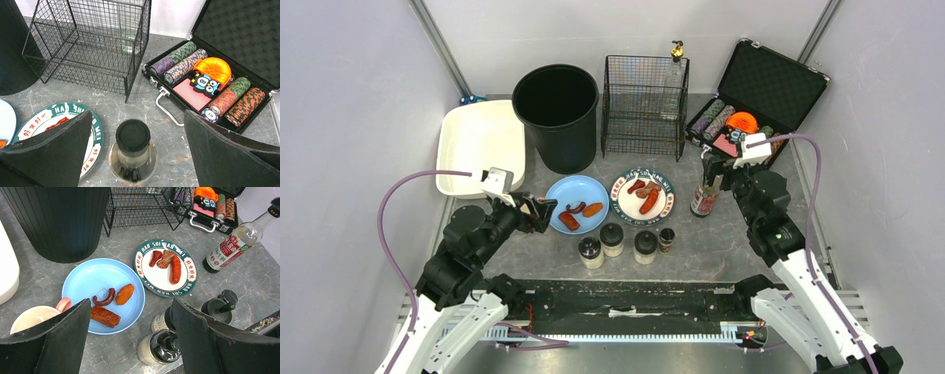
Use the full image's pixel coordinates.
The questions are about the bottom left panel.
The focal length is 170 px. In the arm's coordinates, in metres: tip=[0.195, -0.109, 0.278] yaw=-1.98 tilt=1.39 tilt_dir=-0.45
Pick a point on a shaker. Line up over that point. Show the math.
Shaker: pixel (161, 346)
Spot straight below the gripper: (106, 346)
Offset right in the image ≈ 0.089 m
Offset up in the image ≈ -0.014 m
Image right, in the arm's axes = (cos(yaw), sin(yaw)) = (cos(-1.98), sin(-1.98)) = (-0.398, -0.917)
Image up, in the arm's axes = (-sin(yaw), cos(yaw)) = (0.917, -0.398)
Move = offset right × image right + offset up × image up = 0.089 × (-0.398, -0.917) + (-0.014) × (0.917, -0.398) = (-0.048, -0.076) m
New position = tip + move = (0.195, -0.109) + (-0.048, -0.076) = (0.147, -0.185) m
Length of the move = √((-0.048)² + (-0.076)²) = 0.090 m
Lined up before moving (within 0.02 m)? 0.090 ≥ 0.02, so no
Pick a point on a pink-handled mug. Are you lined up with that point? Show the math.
Pink-handled mug: pixel (36, 317)
Spot straight below the gripper: (106, 346)
Offset right in the image ≈ -0.131 m
Offset up in the image ≈ 0.031 m
Image right, in the arm's axes = (cos(yaw), sin(yaw)) = (cos(-1.98), sin(-1.98)) = (-0.398, -0.917)
Image up, in the arm's axes = (-sin(yaw), cos(yaw)) = (0.917, -0.398)
Move = offset right × image right + offset up × image up = -0.131 × (-0.398, -0.917) + 0.031 × (0.917, -0.398) = (0.081, 0.108) m
New position = tip + move = (0.195, -0.109) + (0.081, 0.108) = (0.276, -0.001) m
Length of the move = √(0.081² + 0.108²) = 0.135 m
Lined up (within 0.02 m)? 0.135 ≥ 0.02, so no
